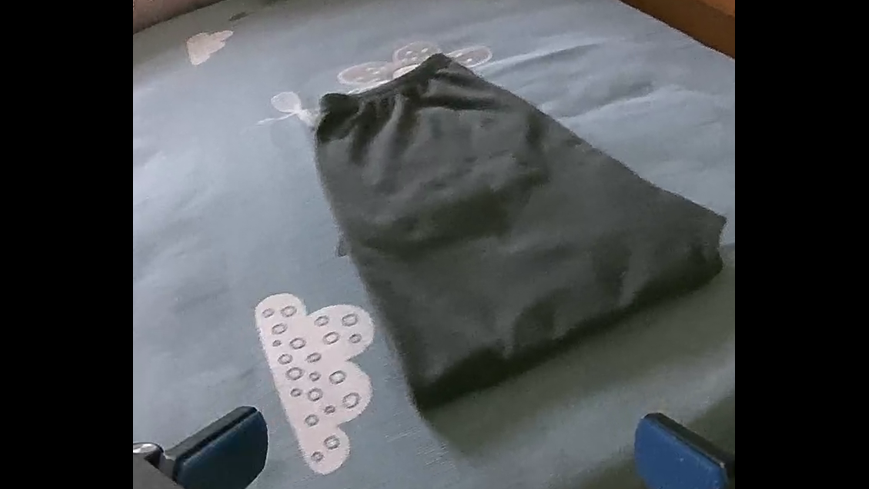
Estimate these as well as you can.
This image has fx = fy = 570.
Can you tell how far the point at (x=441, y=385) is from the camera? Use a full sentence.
The camera depth at the point at (x=441, y=385) is 0.281 meters.
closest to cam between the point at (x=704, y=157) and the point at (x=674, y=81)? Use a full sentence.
When the point at (x=704, y=157) and the point at (x=674, y=81) are compared by distance to the camera, the closer is the point at (x=704, y=157).
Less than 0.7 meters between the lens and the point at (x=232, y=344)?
Yes
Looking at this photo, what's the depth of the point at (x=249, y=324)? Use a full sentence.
In this image, the depth of the point at (x=249, y=324) is roughly 0.348 meters.
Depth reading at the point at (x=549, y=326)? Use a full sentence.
The range from the camera to the point at (x=549, y=326) is 0.293 meters.
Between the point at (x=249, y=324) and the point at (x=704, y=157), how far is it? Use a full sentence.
The segment joining the point at (x=704, y=157) and the point at (x=249, y=324) has a length of 0.345 meters.
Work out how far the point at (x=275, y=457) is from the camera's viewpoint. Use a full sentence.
From the viewpoint of this photo, the point at (x=275, y=457) is 0.280 meters away.
